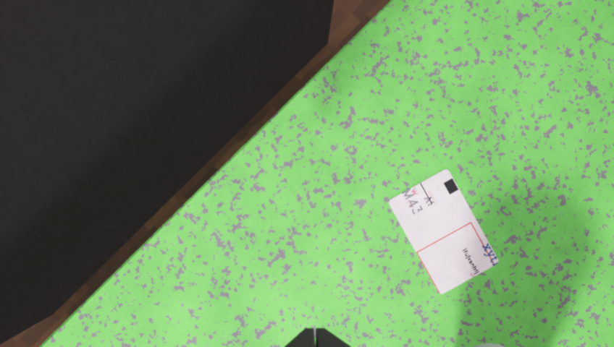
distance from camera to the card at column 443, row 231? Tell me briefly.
9.9 inches from the camera.
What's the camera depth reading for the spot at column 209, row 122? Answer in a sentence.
The camera is 34.9 inches from the spot at column 209, row 122.
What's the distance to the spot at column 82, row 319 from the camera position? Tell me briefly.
Roughly 10.1 inches from the viewpoint.
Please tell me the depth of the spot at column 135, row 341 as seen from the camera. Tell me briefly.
Estimated at 10.1 inches.
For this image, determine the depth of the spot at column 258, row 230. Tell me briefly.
Maybe 10.0 inches.
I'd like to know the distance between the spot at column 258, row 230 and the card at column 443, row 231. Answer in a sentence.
It comes to 5.8 inches.
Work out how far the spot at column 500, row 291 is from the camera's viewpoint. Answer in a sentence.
The camera is 10.0 inches from the spot at column 500, row 291.
